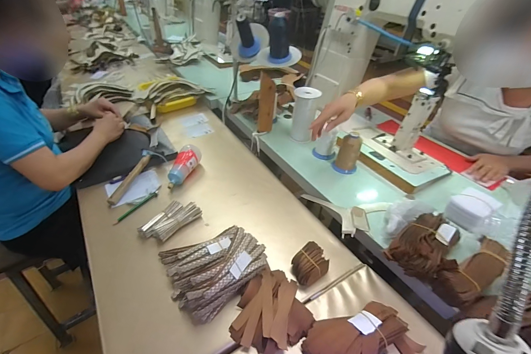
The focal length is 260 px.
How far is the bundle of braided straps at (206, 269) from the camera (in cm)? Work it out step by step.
Edge pixels: (172, 294), (267, 260)
Actual span: about 20.9 cm
Apparent span = sqrt((267 - 172)^2 + (294 - 260)^2) = 101 px
Distance from the camera = focal length * actual span / apparent span = 260 * 20.9 / 101 = 53.8 cm
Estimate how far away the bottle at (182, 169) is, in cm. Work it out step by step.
Edge pixels: (199, 150), (168, 187)
Actual span: about 13.7 cm
Apparent span = sqrt((199 - 168)^2 + (187 - 150)^2) = 48 px
Distance from the camera = focal length * actual span / apparent span = 260 * 13.7 / 48 = 74.2 cm
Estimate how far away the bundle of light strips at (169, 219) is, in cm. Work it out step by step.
Edge pixels: (143, 239), (194, 203)
Actual span: about 15.2 cm
Apparent span = sqrt((194 - 143)^2 + (239 - 203)^2) = 62 px
Distance from the camera = focal length * actual span / apparent span = 260 * 15.2 / 62 = 63.7 cm
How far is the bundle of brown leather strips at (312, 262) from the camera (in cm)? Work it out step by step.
Edge pixels: (292, 273), (323, 250)
Actual span: about 8.2 cm
Apparent span = sqrt((323 - 292)^2 + (273 - 250)^2) = 39 px
Distance from the camera = focal length * actual span / apparent span = 260 * 8.2 / 39 = 54.7 cm
